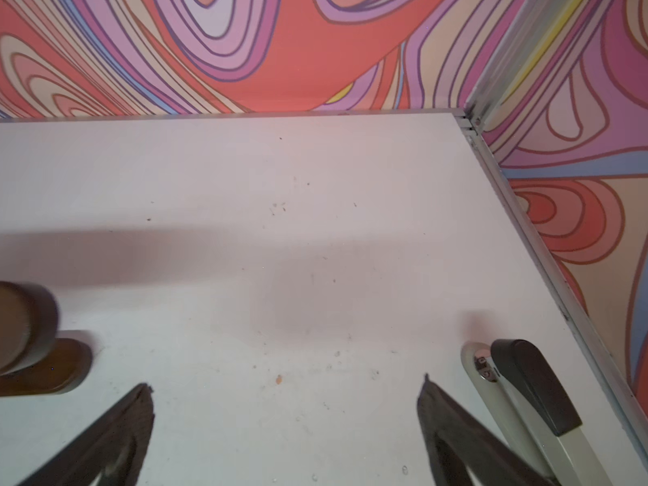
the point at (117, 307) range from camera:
10.8 in
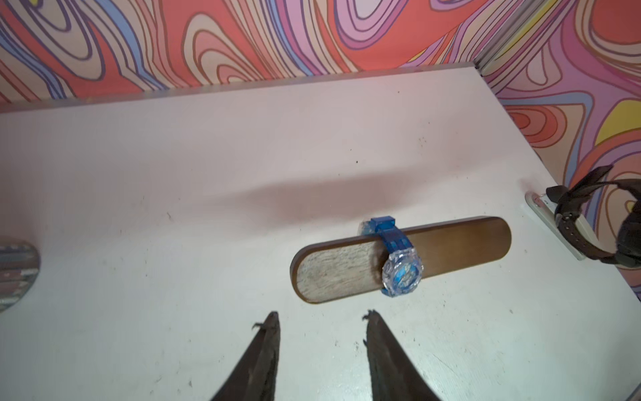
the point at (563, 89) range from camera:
21.6 in
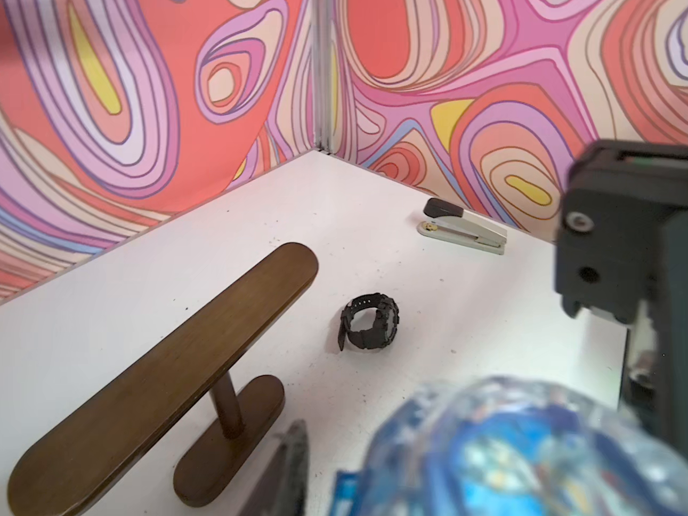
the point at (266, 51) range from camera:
29.1 in
